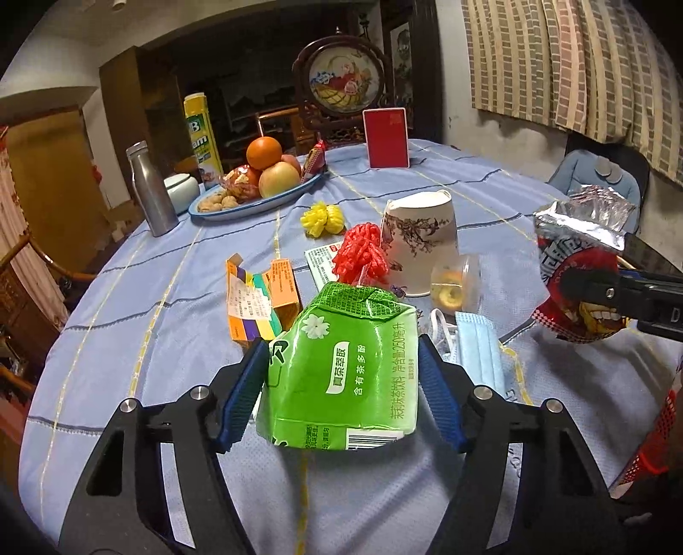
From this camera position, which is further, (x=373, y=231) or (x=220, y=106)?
(x=220, y=106)

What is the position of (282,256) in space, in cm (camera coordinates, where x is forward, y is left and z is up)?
(31.3, 7.2, 2.1)

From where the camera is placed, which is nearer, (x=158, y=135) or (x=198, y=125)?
(x=198, y=125)

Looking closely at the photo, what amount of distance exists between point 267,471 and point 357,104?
0.734 meters

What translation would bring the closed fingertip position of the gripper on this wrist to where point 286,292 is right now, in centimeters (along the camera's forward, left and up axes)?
(7.7, 4.5, 2.0)

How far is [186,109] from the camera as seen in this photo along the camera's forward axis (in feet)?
1.612

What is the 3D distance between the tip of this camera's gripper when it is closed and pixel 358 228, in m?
0.121

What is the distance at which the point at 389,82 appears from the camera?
567 mm

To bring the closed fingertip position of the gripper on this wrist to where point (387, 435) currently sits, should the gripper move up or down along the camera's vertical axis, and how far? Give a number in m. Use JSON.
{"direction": "down", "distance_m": 0.032}

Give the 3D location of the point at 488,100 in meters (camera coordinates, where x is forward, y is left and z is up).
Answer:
(1.043, -0.799, 0.946)

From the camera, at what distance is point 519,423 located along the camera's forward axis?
5.8 cm

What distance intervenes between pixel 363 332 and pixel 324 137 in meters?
0.621

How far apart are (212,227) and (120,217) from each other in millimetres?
2047

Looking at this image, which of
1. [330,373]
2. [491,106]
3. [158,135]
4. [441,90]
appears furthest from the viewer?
[158,135]

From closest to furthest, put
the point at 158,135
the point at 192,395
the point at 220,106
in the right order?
the point at 192,395 < the point at 158,135 < the point at 220,106

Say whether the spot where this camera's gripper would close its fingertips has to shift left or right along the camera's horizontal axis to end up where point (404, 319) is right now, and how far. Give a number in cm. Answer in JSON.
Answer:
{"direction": "right", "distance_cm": 2.9}

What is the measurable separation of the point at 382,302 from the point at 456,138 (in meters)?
1.903

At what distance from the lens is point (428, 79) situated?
4.621 feet

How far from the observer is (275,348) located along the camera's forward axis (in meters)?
0.111

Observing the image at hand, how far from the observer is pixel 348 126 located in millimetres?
611

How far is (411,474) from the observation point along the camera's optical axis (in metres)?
0.109

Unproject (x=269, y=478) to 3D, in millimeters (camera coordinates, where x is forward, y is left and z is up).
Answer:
(115, 43, -121)

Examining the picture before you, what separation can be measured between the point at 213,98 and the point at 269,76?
1.128m

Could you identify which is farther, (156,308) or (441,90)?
(441,90)

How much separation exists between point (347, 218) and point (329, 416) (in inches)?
12.29

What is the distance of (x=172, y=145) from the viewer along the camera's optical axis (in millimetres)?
2185

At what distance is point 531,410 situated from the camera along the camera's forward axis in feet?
0.202
